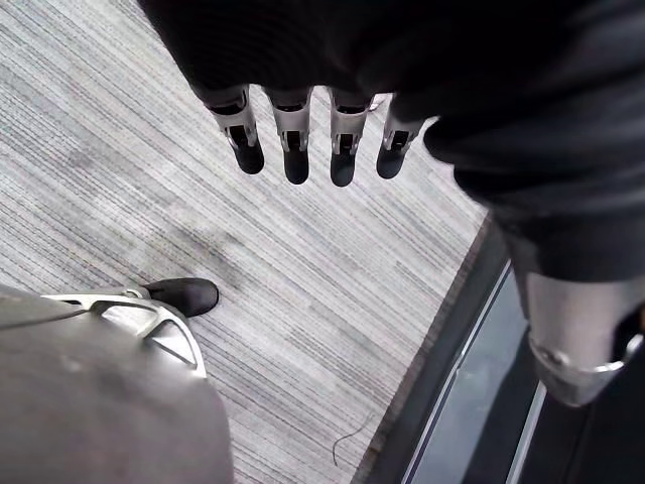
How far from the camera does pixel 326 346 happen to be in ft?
1.984

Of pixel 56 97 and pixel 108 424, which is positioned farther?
pixel 56 97

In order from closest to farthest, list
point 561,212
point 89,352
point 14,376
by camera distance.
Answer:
point 561,212 < point 14,376 < point 89,352

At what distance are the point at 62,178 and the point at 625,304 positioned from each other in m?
0.675

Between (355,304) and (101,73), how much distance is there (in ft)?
2.036

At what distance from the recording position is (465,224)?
74.8cm

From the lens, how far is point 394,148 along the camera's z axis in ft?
0.494

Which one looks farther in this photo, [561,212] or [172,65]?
[172,65]

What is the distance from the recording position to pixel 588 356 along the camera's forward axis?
8.4cm

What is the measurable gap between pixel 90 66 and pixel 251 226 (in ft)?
1.253

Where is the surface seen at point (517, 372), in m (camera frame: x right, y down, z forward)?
(0.352, 0.230, 0.586)

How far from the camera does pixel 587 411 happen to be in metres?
0.640

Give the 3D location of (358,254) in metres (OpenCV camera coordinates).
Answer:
(0.056, 0.007, 0.649)

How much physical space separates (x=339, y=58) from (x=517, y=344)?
0.669 metres

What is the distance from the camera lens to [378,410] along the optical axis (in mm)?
618

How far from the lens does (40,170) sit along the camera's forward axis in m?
0.491

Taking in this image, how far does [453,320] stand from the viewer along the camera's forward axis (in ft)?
2.160

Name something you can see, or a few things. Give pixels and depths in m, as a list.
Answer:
- floor (301,304): 0.601 m
